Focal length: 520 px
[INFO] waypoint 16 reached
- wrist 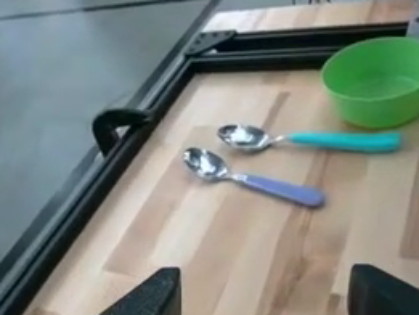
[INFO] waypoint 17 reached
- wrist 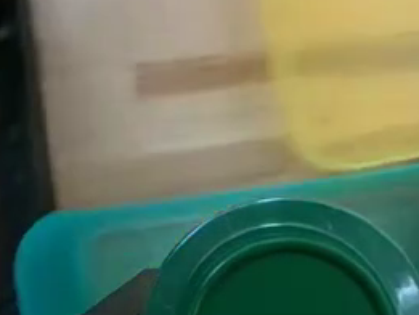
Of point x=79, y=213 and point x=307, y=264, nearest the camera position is point x=307, y=264.
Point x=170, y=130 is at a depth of 256 mm.
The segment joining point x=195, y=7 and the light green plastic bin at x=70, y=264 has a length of 142 mm.
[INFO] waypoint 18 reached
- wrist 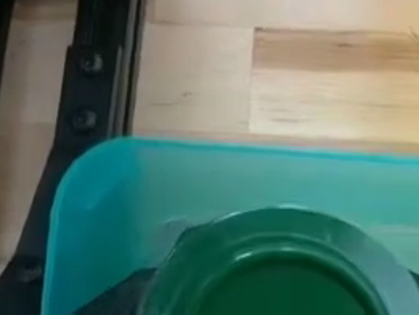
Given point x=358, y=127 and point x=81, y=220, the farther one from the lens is point x=358, y=127.
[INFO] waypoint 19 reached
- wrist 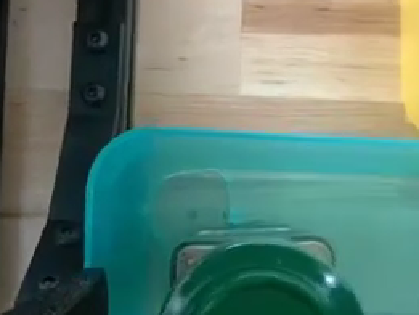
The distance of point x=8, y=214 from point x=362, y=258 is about 149 mm.
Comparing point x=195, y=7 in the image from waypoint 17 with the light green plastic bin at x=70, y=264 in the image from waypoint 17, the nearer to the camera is the light green plastic bin at x=70, y=264 in the image from waypoint 17.
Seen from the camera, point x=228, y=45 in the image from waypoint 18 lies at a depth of 207 mm.
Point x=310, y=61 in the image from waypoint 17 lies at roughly 257 mm from the camera.
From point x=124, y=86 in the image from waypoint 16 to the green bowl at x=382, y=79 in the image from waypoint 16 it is 2315 mm.
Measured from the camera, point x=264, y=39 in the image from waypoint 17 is 259 mm away.
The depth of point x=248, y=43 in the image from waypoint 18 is 206 mm.
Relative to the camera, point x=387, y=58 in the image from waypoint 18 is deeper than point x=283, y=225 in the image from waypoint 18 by 121 mm.
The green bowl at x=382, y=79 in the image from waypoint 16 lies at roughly 573 mm from the camera.
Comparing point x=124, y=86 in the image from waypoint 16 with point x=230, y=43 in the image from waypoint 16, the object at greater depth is point x=124, y=86 in the image from waypoint 16.
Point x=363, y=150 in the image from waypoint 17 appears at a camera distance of 254 mm.
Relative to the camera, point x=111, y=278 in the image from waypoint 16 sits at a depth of 481 mm.
